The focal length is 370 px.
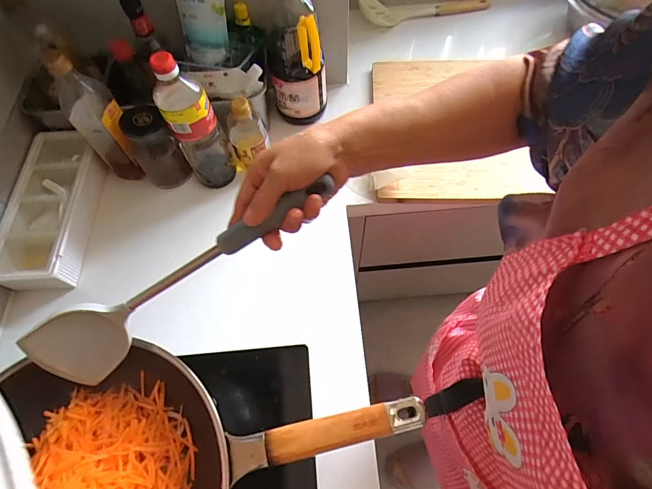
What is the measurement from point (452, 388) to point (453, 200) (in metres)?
0.358

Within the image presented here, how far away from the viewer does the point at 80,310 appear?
1.248ft

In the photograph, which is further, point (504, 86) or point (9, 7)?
point (9, 7)

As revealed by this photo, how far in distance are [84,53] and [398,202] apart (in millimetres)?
686

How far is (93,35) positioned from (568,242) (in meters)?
0.862

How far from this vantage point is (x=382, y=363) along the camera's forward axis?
1457 millimetres

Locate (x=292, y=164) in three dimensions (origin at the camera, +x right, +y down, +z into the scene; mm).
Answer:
(-29, -69, 317)

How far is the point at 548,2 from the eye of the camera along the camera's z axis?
93.7 cm

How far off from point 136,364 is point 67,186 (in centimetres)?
46.3

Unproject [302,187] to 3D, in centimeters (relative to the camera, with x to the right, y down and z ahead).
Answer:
(-2.1, -5.2, 33.3)

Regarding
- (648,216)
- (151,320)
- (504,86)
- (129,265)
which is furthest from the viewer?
(129,265)

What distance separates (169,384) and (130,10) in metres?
0.637

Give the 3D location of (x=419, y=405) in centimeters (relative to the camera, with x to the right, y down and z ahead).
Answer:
(9.6, 16.5, 38.8)

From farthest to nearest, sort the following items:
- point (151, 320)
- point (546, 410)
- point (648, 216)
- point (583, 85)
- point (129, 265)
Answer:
point (129, 265) → point (151, 320) → point (583, 85) → point (546, 410) → point (648, 216)

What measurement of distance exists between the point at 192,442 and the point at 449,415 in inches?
12.49

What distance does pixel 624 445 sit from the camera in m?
0.198

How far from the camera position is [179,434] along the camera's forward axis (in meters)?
0.469

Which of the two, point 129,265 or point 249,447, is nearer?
point 249,447

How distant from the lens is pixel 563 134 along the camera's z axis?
0.928ft

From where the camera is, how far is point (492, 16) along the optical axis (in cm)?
95.2

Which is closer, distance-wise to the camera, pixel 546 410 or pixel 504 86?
pixel 546 410

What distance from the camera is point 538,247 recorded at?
0.970 ft

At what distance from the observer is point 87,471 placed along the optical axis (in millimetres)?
416
